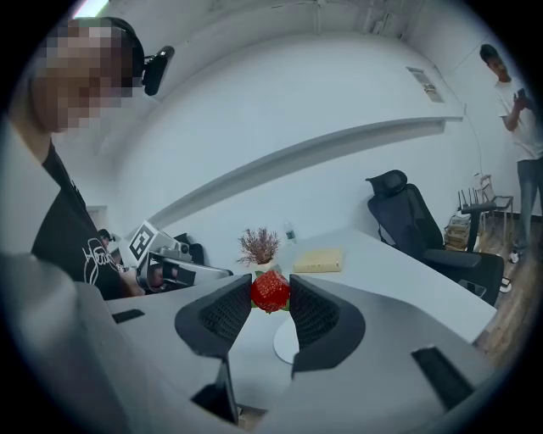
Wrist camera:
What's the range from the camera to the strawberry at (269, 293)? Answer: Approximately 3.9 inches.
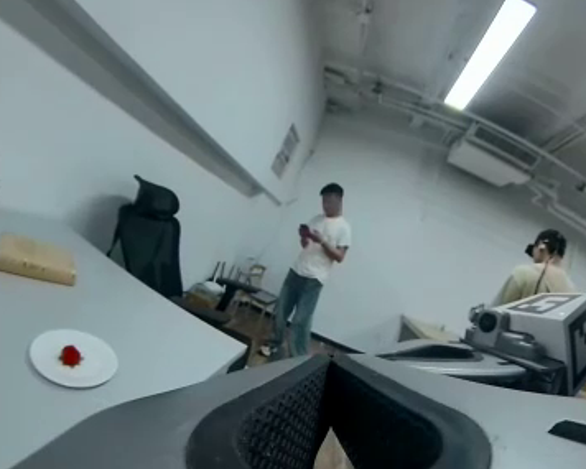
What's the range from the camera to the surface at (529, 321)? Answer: Approximately 5.4 inches.
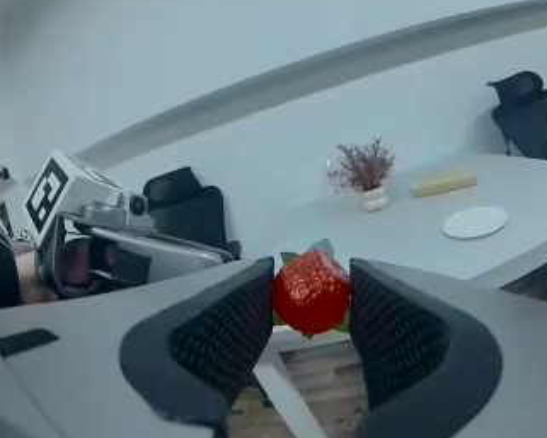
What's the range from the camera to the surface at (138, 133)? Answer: Approximately 60.3 inches.
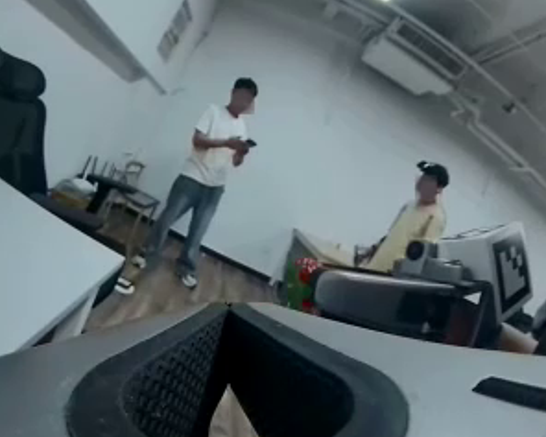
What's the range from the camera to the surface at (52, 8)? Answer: Approximately 32.3 inches.
